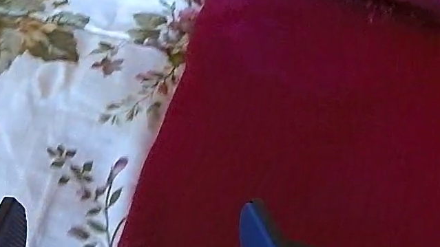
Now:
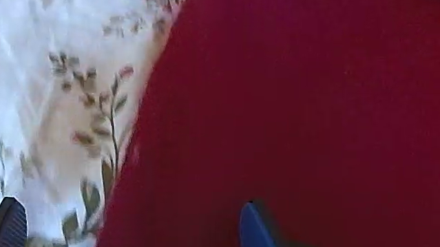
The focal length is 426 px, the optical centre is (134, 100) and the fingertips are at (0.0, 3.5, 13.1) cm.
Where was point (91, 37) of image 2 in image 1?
[87, 127]
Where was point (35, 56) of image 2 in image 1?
[33, 150]
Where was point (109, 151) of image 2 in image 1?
[103, 245]
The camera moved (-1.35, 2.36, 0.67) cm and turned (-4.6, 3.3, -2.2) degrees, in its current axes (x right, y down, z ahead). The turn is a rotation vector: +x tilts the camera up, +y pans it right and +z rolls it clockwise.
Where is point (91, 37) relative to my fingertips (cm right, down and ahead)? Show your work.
Same point in image 1: (87, 127)
Lens distortion: small
Corrected for the turn = (87, 127) rotated by (4.6, -3.3, 2.2) degrees = (62, 91)
Parallax in y = 91 − 37 = 54 px
Pixels from centre = 91 − 100 = -9 px
Depth = (focal length × move down − pixels from centre × move ahead) ÷ parallax = (426 × 2.36 − (-9) × 0.67) ÷ 54 = (1005.36 − (-6.03)) ÷ 54 = 1011.39 ÷ 54 = 18.7 cm
Right of the camera = (x − centre x) × depth ÷ focal length = (91 − 134) × 18.7 ÷ 426 = -1.9 cm
Down from the camera = (y − centre y) × depth ÷ focal length = (37 − 100) × 18.7 ÷ 426 = -2.8 cm
From the fingertips = (right, down, depth) − fingertips = (-1.9, -2.8, 18.7) − (0.0, 3.5, 13.1) = (-1.9, -6.3, 5.6) cm
If I closed now, would that point be between the fingertips? no
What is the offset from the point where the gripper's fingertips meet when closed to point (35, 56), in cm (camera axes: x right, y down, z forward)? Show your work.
Same point in image 1: (33, 150)
Lens distortion: small
Corrected for the turn = (33, 150) rotated by (4.6, -3.3, 2.2) degrees = (6, 112)
Parallax in y = 112 − 56 = 56 px
Pixels from centre = 112 − 100 = 12 px
Depth = (focal length × move down − pixels from centre × move ahead) ÷ parallax = (426 × 2.36 − 12 × 0.67) ÷ 56 = (1005.36 − 8.04) ÷ 56 = 997.32 ÷ 56 = 17.8 cm
Right of the camera = (x − centre x) × depth ÷ focal length = (35 − 134) × 17.8 ÷ 426 = -4.1 cm
Down from the camera = (y − centre y) × depth ÷ focal length = (56 − 100) × 17.8 ÷ 426 = -1.8 cm
From the fingertips = (right, down, depth) − fingertips = (-4.1, -1.8, 17.8) − (0.0, 3.5, 13.1) = (-4.1, -5.3, 4.7) cm
If I closed now, would that point be between the fingertips? no
